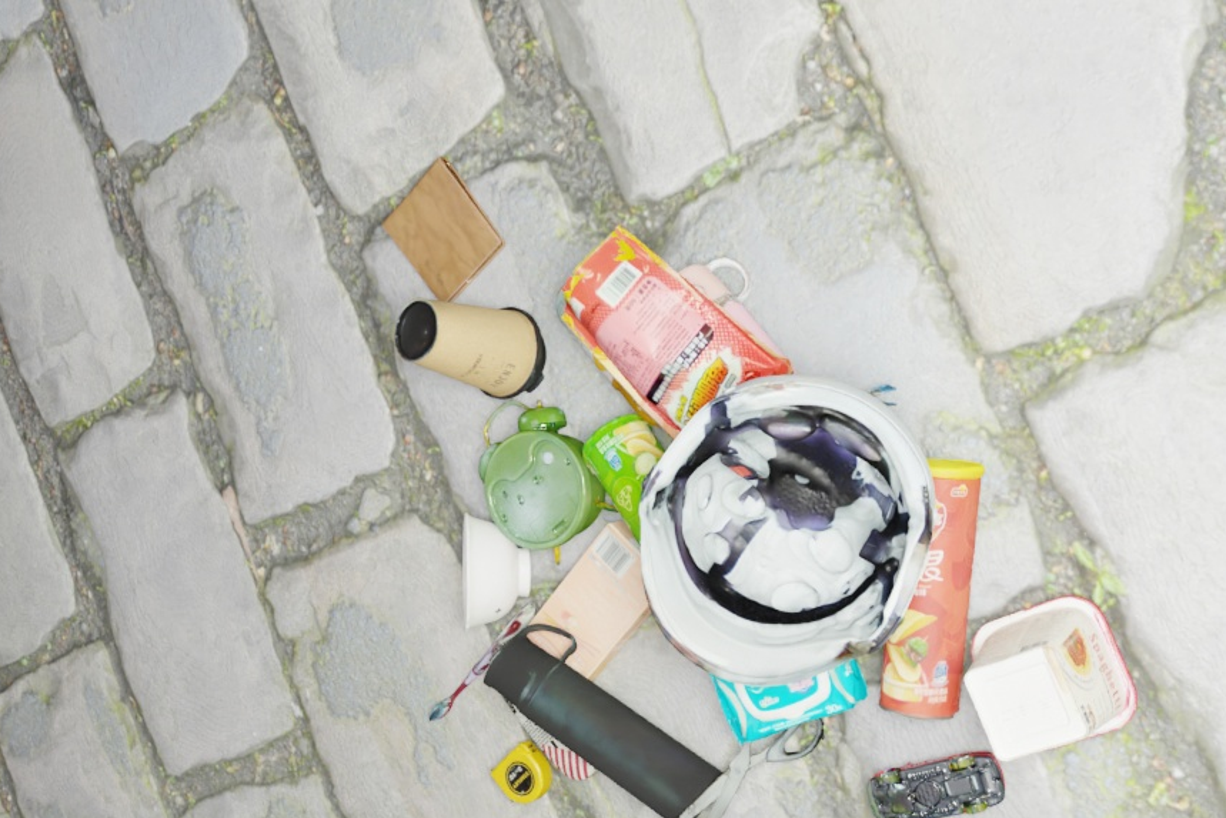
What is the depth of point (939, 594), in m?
1.069
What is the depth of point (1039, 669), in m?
0.985
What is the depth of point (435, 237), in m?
1.316
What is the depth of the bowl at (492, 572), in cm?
130.6
